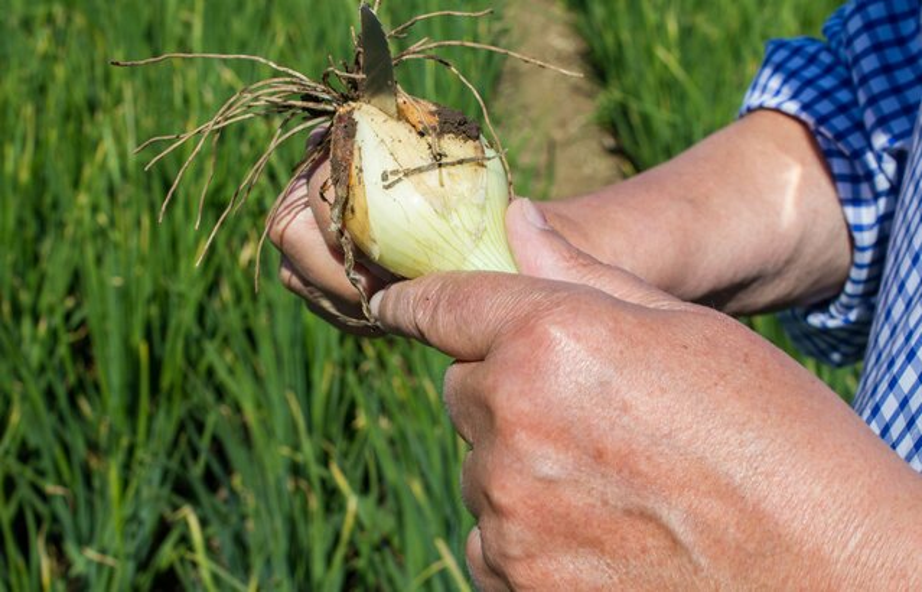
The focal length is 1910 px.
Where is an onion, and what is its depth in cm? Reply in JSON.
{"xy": [420, 189], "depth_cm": 63.9}
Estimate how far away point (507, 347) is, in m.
0.58
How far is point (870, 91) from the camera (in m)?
0.75
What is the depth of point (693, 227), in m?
0.76
